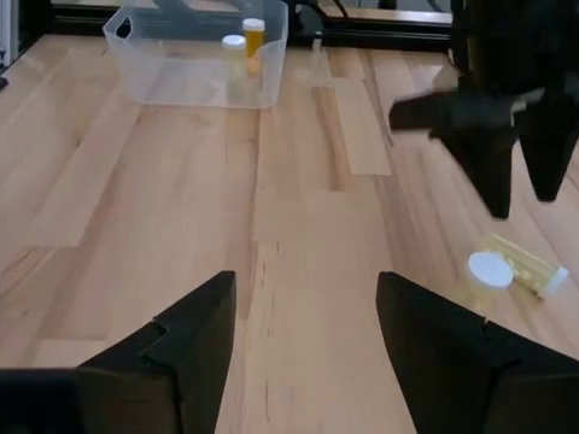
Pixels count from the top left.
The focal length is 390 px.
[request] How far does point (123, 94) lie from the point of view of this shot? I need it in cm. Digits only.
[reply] 46.6
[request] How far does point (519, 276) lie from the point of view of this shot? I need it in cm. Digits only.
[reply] 31.4
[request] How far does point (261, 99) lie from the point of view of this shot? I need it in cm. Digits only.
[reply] 45.5
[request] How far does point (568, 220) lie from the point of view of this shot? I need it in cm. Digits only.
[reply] 36.5
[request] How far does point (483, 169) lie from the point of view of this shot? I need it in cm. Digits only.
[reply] 27.4
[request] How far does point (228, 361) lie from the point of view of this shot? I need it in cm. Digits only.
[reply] 9.3
